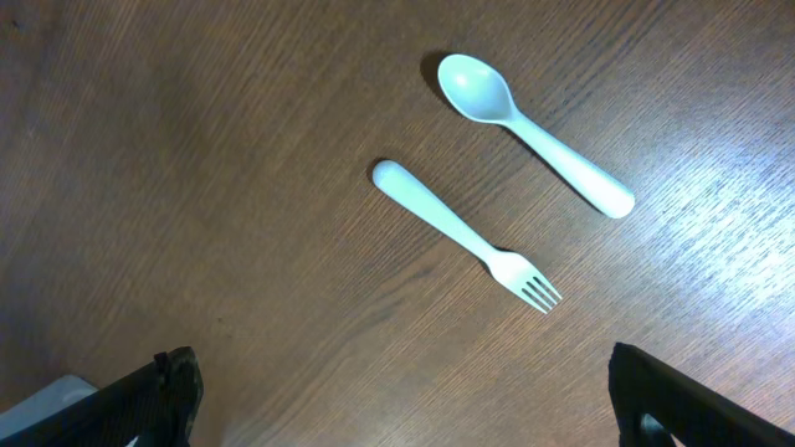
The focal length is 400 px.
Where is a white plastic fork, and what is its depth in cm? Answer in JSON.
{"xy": [512, 268], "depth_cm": 29.2}
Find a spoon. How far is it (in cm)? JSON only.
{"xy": [473, 85], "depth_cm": 25.9}
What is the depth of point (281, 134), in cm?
29.0
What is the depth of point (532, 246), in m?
0.293
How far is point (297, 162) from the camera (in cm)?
29.4
